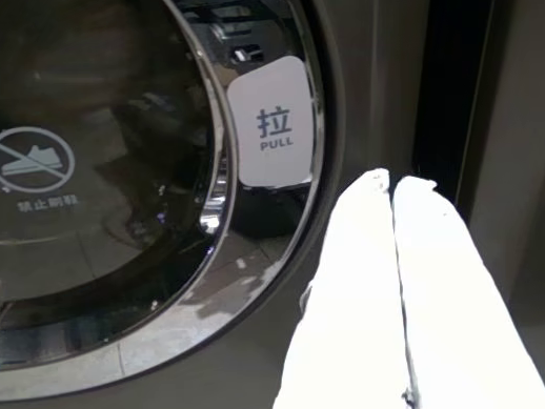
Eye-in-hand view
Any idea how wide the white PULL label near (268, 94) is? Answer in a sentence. The estimated width of the white PULL label near (268, 94) is 50 mm.
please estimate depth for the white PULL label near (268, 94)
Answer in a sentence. The camera sees the white PULL label near (268, 94) at a depth of 428 mm.
